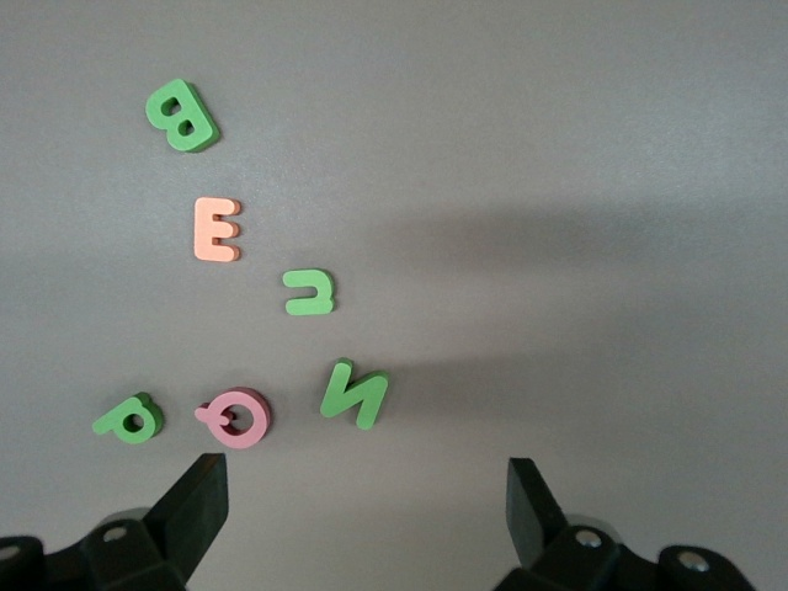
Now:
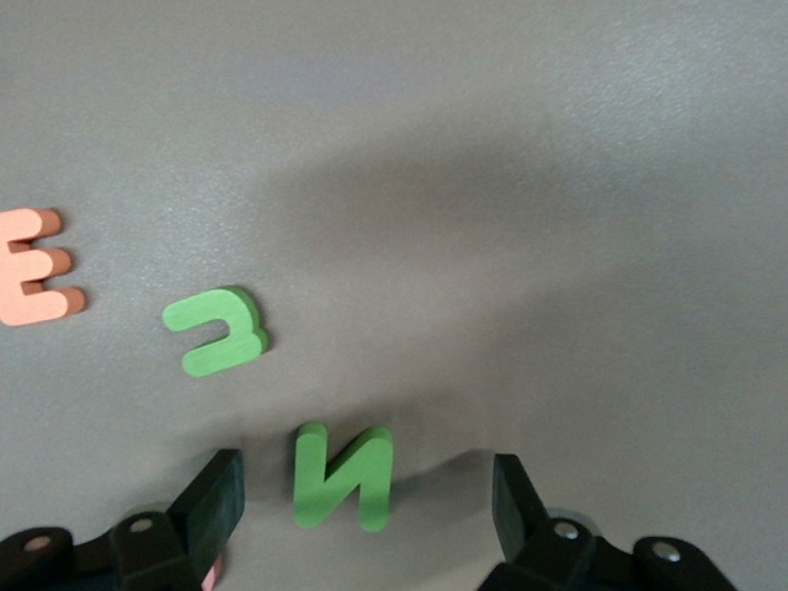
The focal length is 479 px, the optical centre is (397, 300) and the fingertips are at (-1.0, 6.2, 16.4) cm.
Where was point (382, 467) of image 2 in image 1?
[378, 394]
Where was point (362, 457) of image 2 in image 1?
[369, 385]
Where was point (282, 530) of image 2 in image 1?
[309, 415]
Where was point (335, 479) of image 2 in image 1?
[350, 393]
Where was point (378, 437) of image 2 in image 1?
[381, 376]
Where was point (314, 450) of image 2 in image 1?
[343, 373]
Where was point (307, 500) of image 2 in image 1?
[331, 400]
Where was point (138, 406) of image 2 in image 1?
[249, 322]
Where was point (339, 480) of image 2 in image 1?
[352, 394]
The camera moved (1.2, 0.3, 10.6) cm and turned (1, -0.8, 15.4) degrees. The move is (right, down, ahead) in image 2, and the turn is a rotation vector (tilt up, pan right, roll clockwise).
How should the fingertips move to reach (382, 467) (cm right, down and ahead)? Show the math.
Match in image 1: (378, 394)
Lens distortion: small
Without the rotation = (378, 394) rotated by (-1, 0.8, -15.4) degrees = (411, 403)
Parallax in y = 403 - 467 = -64 px
Pixels from centre = 403 - 300 = 103 px
Depth = (focal length × move down - pixels from centre × move ahead) / parallax = (479 × 0.3 - 103 × 10.6) / (-64) = (143.7 - 1091.8) / (-64) = -948.1 / (-64) = 14.8 cm
Right of the camera = (x - centre x) × depth / focal length = (382 - 397) × 14.8 / 479 = -0.5 cm
Down from the camera = (y - centre y) × depth / focal length = (467 - 300) × 14.8 / 479 = 5.2 cm
Offset = (right, down, depth) - fingertips = (-0.5, 5.2, 14.8) - (-1.0, 6.2, 16.4) = (0.5, -1.0, -1.6) cm
Would closing now pinch that exact spot? maybe
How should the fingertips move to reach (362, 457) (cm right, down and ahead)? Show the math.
Match in image 1: (369, 385)
Lens distortion: small
Without the rotation = (369, 385) rotated by (-1, 0.8, -15.4) degrees = (400, 397)
Parallax in y = 397 - 457 = -60 px
Pixels from centre = 397 - 300 = 97 px
Depth = (focal length × move down - pixels from centre × move ahead) / parallax = (479 × 0.3 - 97 × 10.6) / (-60) = (143.7 - 1028.2) / (-60) = -884.5 / (-60) = 14.7 cm
Right of the camera = (x - centre x) × depth / focal length = (362 - 397) × 14.7 / 479 = -1.1 cm
Down from the camera = (y - centre y) × depth / focal length = (457 - 300) × 14.7 / 479 = 4.8 cm
Offset = (right, down, depth) - fingertips = (-1.1, 4.8, 14.7) - (-1.0, 6.2, 16.4) = (-0.1, -1.4, -1.7) cm
Would closing now pinch that exact spot? maybe
